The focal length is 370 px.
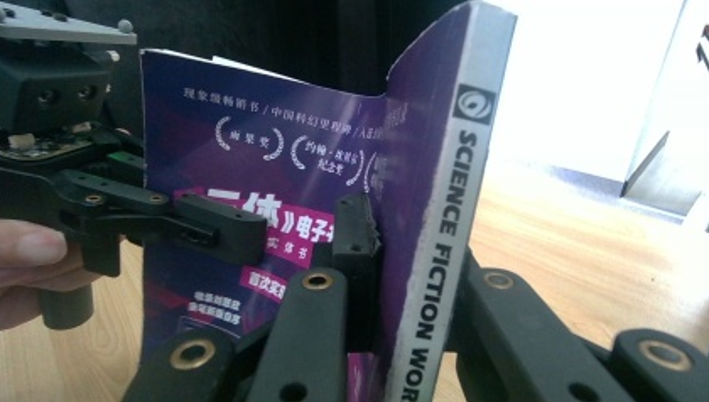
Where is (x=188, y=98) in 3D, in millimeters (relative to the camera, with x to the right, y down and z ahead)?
(-69, -43, 152)

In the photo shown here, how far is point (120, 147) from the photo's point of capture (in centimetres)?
18.8

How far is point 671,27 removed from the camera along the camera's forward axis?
4.451ft

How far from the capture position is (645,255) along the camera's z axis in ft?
1.197

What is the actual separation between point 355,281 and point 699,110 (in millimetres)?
2594

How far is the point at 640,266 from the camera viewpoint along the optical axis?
353mm

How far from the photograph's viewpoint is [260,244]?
158 mm

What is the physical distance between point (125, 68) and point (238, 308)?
108.9 cm

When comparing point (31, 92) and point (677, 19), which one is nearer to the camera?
point (31, 92)

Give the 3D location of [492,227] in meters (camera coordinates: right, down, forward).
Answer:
(0.160, 0.030, 0.427)

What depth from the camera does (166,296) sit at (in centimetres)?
17.4

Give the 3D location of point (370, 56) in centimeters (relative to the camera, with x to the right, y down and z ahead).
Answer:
(6.7, -60.3, 152.8)

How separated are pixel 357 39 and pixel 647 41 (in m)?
1.124

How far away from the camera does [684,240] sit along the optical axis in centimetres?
38.1

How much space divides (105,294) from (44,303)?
0.198 m

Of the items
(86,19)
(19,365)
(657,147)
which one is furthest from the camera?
(657,147)

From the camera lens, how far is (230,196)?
16.5 centimetres

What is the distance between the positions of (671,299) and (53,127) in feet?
1.494

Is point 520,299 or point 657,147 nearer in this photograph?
point 520,299

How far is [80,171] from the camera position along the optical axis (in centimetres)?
16.9

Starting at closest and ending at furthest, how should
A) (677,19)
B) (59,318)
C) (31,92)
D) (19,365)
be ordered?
1. (31,92)
2. (59,318)
3. (19,365)
4. (677,19)

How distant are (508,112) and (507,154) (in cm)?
22.7
